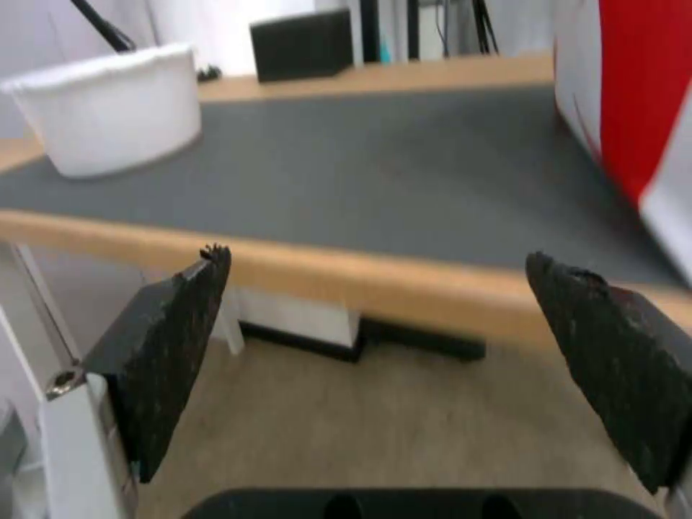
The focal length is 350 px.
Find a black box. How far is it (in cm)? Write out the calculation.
Location: (311, 45)
Edges: (254, 54), (351, 40)
Size in the image = sqrt((351 - 254)**2 + (54 - 40)**2) = 98 px
True size ~ 22.2 cm
Distance = focal length * true size / size in the image = 350 * 22.2 / 98 = 79.3 cm
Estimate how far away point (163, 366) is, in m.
0.08
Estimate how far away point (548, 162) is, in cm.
30.1
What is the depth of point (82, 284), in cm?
103.2
